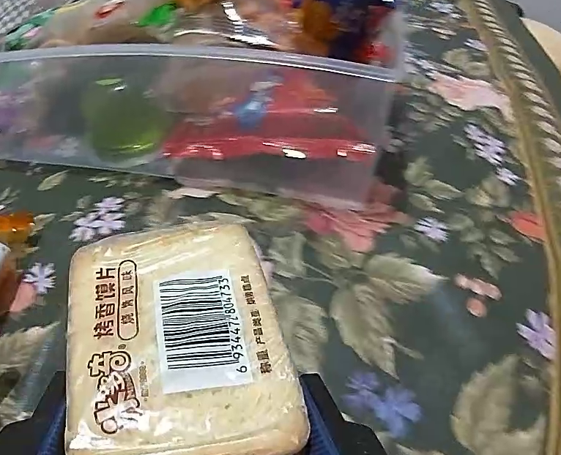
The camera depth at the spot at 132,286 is 11.0cm.
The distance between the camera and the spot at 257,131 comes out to 17.6cm.
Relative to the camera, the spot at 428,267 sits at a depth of 17.2cm.
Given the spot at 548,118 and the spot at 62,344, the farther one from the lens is the spot at 548,118.
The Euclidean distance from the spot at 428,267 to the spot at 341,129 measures 6.2cm.
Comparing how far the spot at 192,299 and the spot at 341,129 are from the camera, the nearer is the spot at 192,299.
